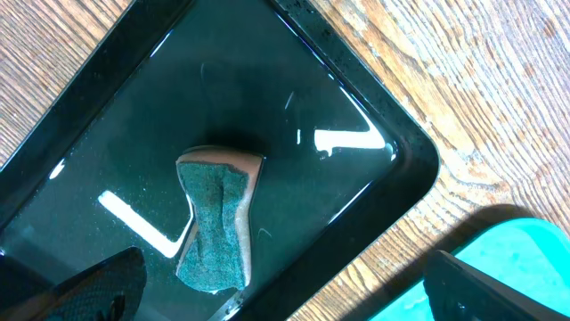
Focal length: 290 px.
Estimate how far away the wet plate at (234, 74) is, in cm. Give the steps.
Actual size ~ 19.2 cm
Edges: (92, 55), (308, 299)
Size in pixels = sqrt((308 - 92)**2 + (299 - 55)**2) = 326 px
Distance from the camera = focal length * actual size / size in pixels = 290 * 19.2 / 326 = 17.1 cm
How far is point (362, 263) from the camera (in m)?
0.234
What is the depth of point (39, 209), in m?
0.199
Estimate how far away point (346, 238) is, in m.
0.201
